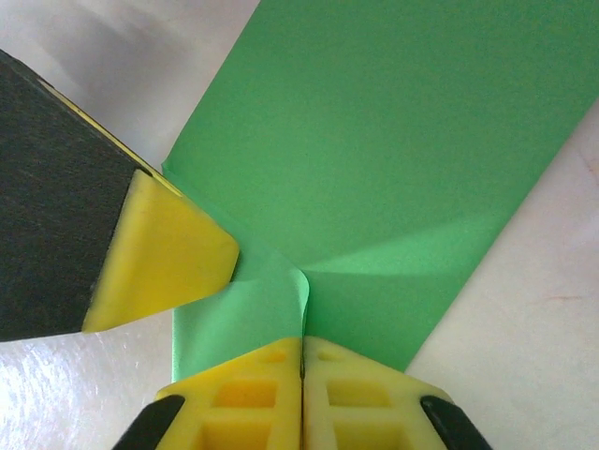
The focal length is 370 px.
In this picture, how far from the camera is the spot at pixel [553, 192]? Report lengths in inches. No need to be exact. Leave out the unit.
3
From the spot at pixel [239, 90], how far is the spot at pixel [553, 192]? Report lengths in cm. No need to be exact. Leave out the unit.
9
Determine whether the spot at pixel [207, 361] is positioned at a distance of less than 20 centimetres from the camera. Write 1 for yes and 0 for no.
1
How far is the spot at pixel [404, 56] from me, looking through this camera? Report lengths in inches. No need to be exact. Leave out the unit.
4
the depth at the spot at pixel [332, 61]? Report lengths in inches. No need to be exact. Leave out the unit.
4
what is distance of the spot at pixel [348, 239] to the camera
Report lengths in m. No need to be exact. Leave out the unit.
0.10
